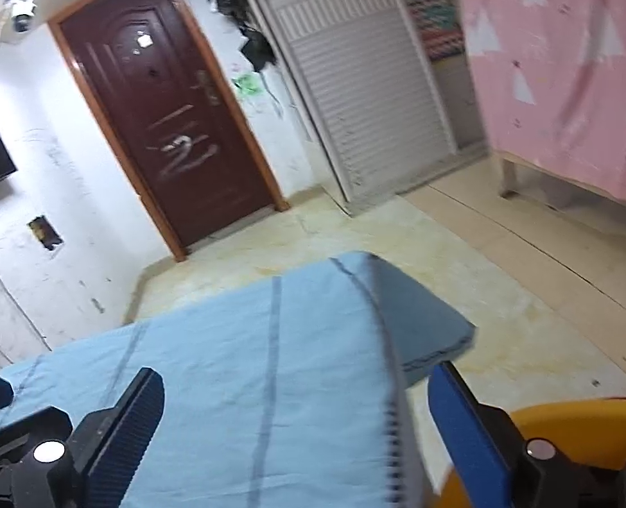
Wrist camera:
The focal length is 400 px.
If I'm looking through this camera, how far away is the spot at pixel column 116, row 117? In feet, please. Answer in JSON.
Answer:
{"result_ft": 7.5}
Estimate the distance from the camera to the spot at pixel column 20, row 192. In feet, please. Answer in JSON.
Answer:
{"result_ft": 5.1}
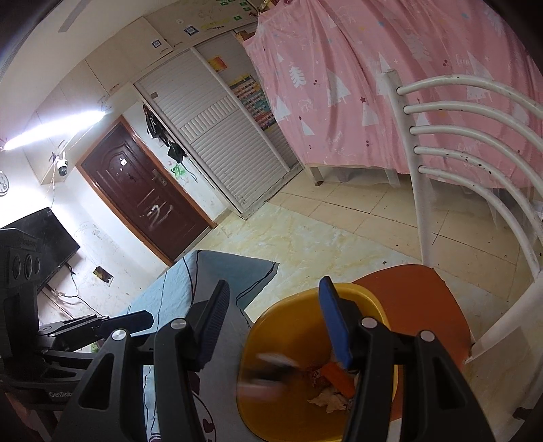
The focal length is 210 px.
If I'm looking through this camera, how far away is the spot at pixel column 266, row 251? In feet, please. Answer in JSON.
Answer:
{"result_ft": 5.4}
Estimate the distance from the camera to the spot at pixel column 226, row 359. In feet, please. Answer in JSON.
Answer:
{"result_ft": 0.8}
